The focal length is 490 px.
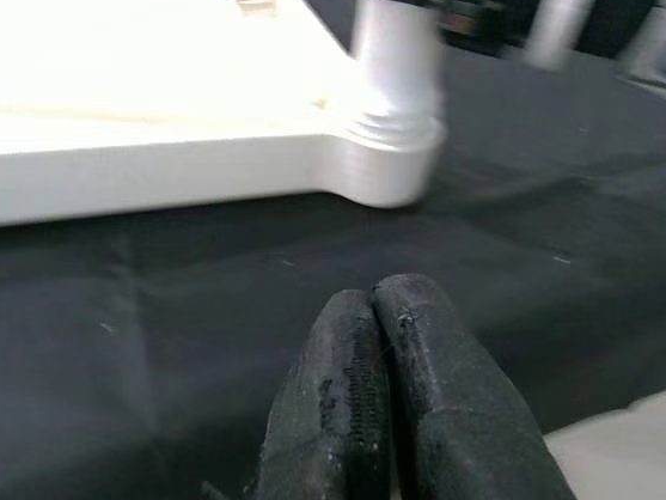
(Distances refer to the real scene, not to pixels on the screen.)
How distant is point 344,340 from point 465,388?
0.063ft

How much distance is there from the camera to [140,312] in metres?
0.184

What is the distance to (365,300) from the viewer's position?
8.8 centimetres

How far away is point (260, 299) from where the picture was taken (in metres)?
0.197

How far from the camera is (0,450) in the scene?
0.465 feet

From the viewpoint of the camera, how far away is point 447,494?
5.4cm

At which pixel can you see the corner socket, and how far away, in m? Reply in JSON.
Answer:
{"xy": [395, 144], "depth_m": 0.221}

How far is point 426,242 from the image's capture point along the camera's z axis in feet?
0.775

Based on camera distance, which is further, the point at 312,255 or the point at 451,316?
the point at 312,255

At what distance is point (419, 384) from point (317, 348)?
1.7cm

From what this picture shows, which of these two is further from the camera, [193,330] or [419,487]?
[193,330]

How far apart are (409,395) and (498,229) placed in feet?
0.668

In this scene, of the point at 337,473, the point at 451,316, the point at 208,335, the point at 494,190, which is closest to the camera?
the point at 337,473

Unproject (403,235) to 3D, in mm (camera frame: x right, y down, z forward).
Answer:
(35, -7, 238)

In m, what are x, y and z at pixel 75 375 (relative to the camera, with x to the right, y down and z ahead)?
(-0.085, 0.041, 0.161)

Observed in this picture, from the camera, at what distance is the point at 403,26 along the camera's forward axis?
192 mm

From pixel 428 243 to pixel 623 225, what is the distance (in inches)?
4.90

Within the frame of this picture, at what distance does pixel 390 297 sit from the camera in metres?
0.083
